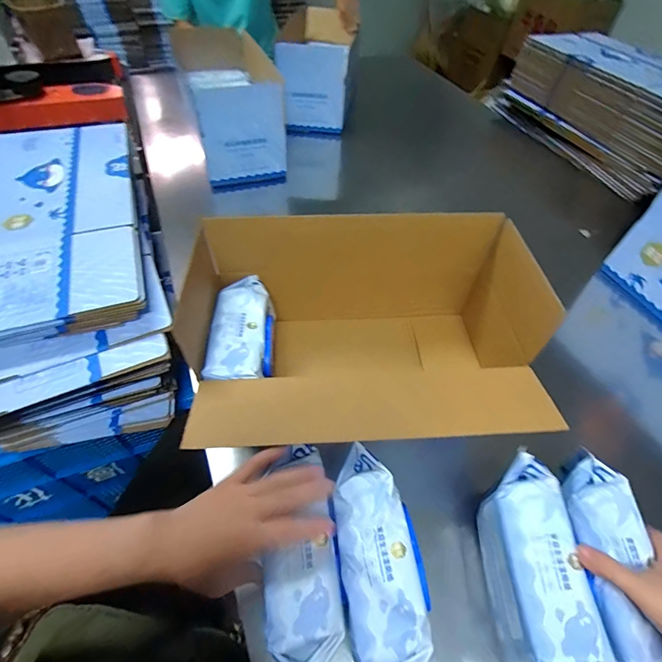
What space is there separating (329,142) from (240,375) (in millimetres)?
1033

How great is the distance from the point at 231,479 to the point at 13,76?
1.483 m

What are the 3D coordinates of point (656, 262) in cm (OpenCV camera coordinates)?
(60.6, -12.7, 70.4)

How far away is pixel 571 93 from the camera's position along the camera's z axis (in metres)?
1.196

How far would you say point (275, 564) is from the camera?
0.346 metres

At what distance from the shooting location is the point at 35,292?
57.2 centimetres

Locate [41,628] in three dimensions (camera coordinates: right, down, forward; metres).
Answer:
(-0.328, 0.337, 0.428)

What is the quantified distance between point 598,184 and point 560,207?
0.137 metres

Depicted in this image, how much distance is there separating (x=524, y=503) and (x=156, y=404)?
2.266 feet

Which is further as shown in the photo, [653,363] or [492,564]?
[653,363]

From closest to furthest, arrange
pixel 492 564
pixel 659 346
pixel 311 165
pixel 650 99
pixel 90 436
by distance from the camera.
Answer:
pixel 492 564, pixel 659 346, pixel 90 436, pixel 650 99, pixel 311 165

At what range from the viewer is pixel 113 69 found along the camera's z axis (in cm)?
142.4

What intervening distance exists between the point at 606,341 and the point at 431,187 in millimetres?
905

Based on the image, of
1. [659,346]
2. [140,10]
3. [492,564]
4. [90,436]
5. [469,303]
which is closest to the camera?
[492,564]

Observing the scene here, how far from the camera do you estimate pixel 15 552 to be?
29.4 cm

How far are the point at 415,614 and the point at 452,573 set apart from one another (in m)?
0.224

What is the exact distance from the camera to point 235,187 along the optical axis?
0.998 meters

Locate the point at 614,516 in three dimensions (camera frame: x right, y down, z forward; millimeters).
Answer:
(289, 189, 385)

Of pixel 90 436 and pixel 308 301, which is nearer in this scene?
pixel 308 301

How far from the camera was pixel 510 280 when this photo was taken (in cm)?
50.3

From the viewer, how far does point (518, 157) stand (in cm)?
141.1

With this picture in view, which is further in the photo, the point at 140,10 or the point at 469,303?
the point at 140,10

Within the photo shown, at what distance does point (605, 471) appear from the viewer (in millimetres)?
422
